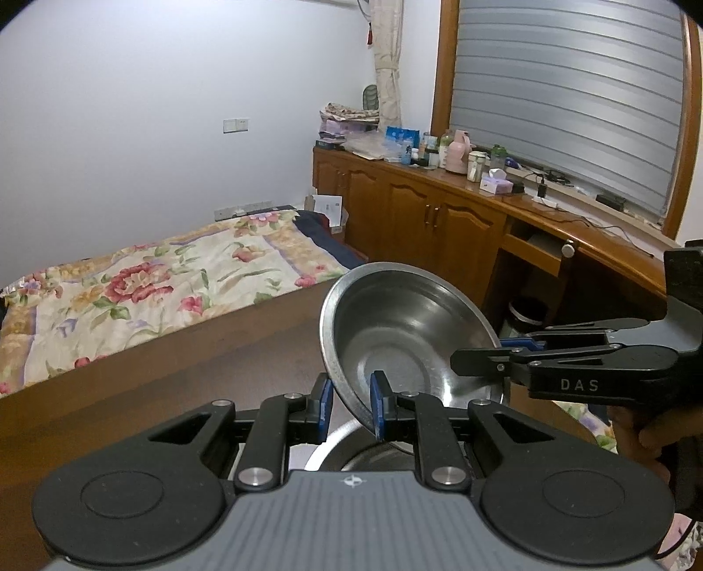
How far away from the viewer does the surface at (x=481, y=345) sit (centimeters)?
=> around 21.0 cm
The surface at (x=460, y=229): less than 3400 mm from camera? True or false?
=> true
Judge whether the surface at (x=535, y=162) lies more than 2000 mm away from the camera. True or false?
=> false
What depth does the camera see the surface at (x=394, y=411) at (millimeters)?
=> around 103 mm
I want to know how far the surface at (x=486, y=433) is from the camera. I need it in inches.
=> around 3.0 in
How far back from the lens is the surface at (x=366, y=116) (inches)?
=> around 75.3 in
